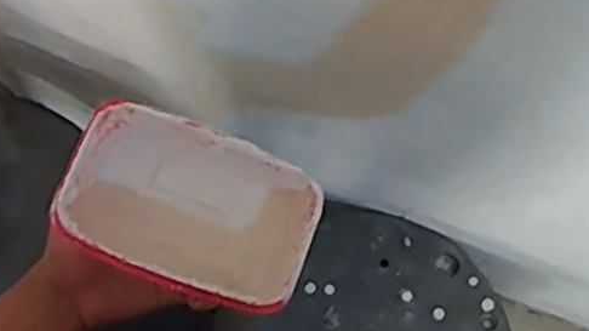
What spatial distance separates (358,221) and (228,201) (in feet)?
2.437

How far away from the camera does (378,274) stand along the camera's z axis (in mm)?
1266

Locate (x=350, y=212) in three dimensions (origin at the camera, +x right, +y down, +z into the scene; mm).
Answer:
(93, 78, 1280)

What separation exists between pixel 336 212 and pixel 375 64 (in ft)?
1.781

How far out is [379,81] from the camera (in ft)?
2.608

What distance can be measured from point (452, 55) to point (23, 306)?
1.343 feet

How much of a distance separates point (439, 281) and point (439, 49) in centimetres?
65.8

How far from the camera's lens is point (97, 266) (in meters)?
0.552

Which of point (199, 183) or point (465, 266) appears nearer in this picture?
point (199, 183)

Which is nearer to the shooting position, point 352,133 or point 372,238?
point 352,133

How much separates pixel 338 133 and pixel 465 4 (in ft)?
1.388

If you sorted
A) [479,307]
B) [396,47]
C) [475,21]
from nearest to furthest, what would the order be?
1. [475,21]
2. [396,47]
3. [479,307]

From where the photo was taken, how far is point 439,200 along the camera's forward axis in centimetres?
114.1

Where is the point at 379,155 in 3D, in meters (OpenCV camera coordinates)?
(0.116, -0.013, 1.047)

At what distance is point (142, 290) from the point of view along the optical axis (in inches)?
22.27

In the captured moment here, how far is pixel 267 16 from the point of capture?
748 millimetres

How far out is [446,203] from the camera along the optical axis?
1.150 metres

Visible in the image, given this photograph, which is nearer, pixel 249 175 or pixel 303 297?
pixel 249 175

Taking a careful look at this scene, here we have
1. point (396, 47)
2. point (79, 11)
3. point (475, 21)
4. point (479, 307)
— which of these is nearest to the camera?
point (475, 21)

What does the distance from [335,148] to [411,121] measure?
0.142 meters

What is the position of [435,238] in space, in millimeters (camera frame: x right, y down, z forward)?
(238, 122, 1303)

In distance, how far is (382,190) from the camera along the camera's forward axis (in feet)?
3.842

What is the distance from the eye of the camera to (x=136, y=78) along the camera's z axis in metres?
1.082
